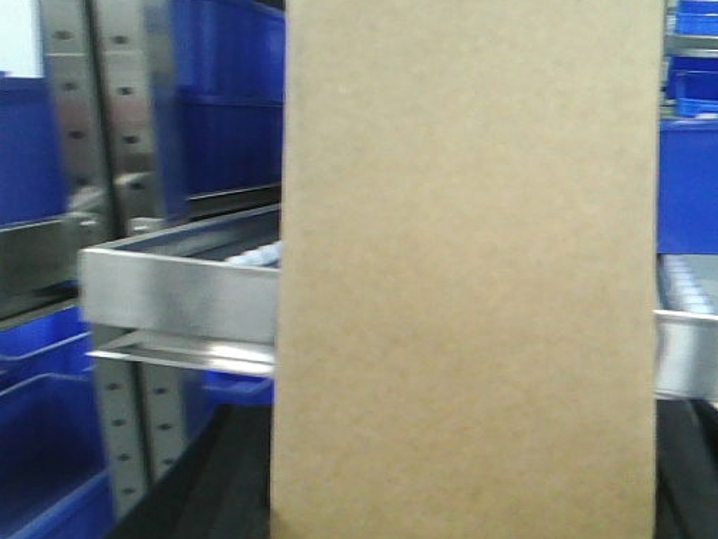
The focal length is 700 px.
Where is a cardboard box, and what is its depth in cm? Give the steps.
Location: (467, 249)
Edges: (281, 274), (654, 282)
Apparent size = sqrt((654 - 281)^2 + (282 - 274)^2) = 373 px
Physical size ≈ 4.6 cm
Depth = focal length * physical size / apparent size = 700 * 4.6 / 373 = 8.6 cm
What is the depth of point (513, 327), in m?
0.09
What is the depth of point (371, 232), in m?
0.09
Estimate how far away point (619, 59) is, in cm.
8.6
